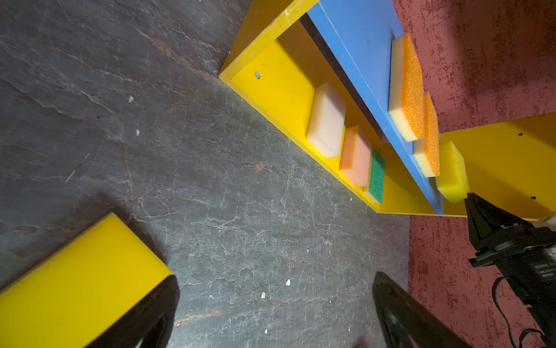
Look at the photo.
Q1. Which one, the green sponge at x=373, y=190 or the orange sponge at x=406, y=105, is farther from the gripper's fingertips?
A1. the green sponge

Q2. Which lateral side of the fingertips, as seen in the photo, is the blue board at x=358, y=25 on?
A2. right

Q3. to bring the blue board at x=358, y=25 to the green sponge at x=373, y=190, closer to camera or farther from camera?
A3. farther

Q4. Moving the blue board at x=358, y=25 toward the orange sponge at x=406, y=105: up or down, as seen in the picture?
A4. down

